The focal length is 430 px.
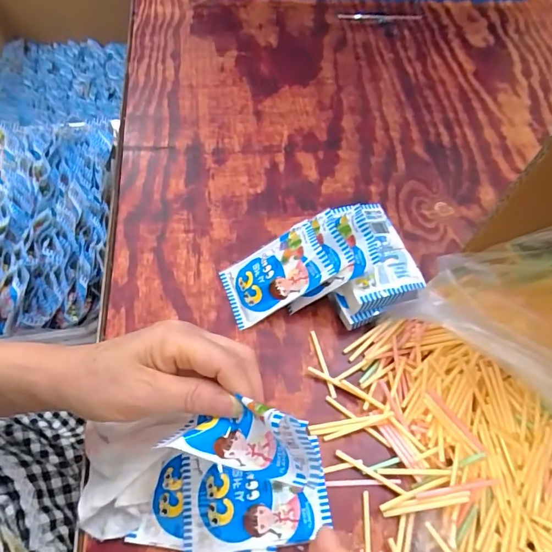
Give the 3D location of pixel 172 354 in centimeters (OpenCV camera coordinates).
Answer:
(-6.3, 4.8, 26.3)

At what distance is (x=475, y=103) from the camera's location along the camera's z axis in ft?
1.984

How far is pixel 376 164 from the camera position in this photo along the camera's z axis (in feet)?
1.758

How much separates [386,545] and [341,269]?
8.38 inches

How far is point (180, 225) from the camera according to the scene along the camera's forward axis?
46.1cm

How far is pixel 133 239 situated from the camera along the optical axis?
1.461 ft

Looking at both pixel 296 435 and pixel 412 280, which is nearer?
pixel 296 435

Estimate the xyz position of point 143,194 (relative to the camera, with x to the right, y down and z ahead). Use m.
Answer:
(-0.147, -0.091, 0.481)

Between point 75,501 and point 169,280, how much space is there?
0.200 m

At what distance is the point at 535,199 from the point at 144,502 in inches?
13.99

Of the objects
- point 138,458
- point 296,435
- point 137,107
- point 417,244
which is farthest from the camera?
point 137,107

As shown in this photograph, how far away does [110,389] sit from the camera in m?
0.254

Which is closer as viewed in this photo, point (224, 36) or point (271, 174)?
point (271, 174)

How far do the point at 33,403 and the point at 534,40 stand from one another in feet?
2.827

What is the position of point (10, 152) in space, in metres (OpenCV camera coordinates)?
(-0.351, -0.164, 0.571)

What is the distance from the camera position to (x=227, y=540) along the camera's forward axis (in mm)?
305

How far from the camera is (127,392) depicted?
0.835 feet

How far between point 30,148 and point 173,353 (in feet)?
1.494

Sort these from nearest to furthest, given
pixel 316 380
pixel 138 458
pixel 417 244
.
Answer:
pixel 138 458 < pixel 316 380 < pixel 417 244

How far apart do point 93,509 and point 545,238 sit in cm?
38.9

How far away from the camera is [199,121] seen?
55.0cm

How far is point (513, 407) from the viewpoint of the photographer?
34.1 cm

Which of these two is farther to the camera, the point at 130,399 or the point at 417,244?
the point at 417,244
